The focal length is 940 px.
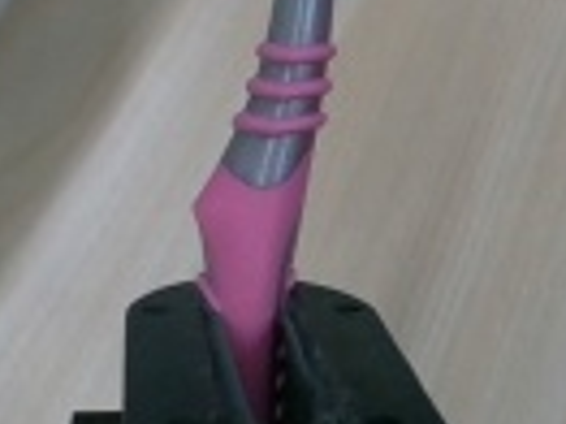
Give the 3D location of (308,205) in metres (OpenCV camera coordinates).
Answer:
(0.005, -0.001, 0.221)

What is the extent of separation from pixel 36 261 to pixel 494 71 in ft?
0.402

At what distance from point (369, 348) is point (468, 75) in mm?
164

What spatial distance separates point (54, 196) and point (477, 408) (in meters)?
0.105

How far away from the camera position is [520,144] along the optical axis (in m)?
0.236

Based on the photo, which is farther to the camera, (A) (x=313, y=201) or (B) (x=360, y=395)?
(A) (x=313, y=201)

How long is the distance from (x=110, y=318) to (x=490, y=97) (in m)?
0.109

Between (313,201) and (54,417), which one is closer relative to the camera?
(54,417)

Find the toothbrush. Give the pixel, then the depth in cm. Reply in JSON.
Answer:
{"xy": [257, 209], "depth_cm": 9.1}

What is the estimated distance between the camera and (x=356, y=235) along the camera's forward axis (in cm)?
21.9

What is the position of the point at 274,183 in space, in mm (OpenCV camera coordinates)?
(-1, -3, 90)

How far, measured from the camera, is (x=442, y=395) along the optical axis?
20.5 centimetres

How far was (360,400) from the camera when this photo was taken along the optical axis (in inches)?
3.14

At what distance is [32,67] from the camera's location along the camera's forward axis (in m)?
0.227

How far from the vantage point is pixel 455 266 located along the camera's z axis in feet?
0.719

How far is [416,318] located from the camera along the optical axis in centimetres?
21.2

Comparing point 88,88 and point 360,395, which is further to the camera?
point 88,88

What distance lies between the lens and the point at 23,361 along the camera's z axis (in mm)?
194
